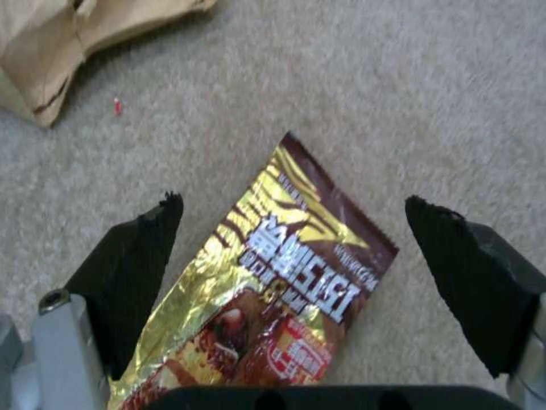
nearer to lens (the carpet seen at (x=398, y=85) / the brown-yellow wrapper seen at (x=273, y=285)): The brown-yellow wrapper.
